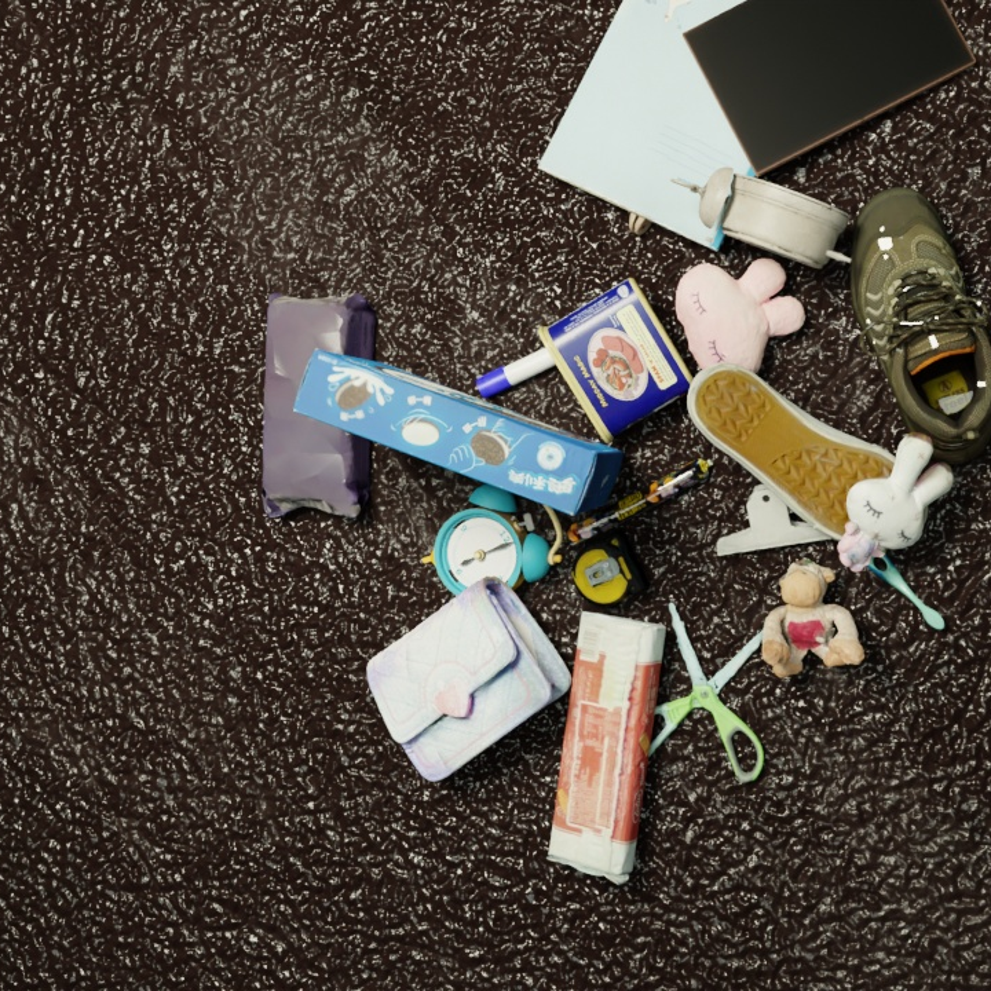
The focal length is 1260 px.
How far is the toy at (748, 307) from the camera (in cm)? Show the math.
Edges: (675, 315), (805, 315)
True size across the view ≈ 11.3 cm
Apparent size = 805 - 675 = 130 px
Distance = focal length × true size / apparent size = 1260 × 11.3 / 130 = 109.5 cm
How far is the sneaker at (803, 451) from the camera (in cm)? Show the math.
Edges: (698, 374), (853, 486)
True size across the view ≈ 16.2 cm
Apparent size = √((853 - 698)² + (486 - 374)²) = 191 px
Distance = focal length × true size / apparent size = 1260 × 16.2 / 191 = 106.9 cm
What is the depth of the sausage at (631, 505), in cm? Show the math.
Edges: (567, 538), (712, 465)
True size across the view ≈ 14.5 cm
Apparent size = √((712 - 567)² + (538 - 465)²) = 162 px
Distance = focal length × true size / apparent size = 1260 × 14.5 / 162 = 112.8 cm
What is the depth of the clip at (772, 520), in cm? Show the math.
Edges: (715, 551), (828, 534)
True size across the view ≈ 10.0 cm
Apparent size = √((828 - 715)² + (551 - 534)²) = 114 px
Distance = focal length × true size / apparent size = 1260 × 10.0 / 114 = 110.5 cm
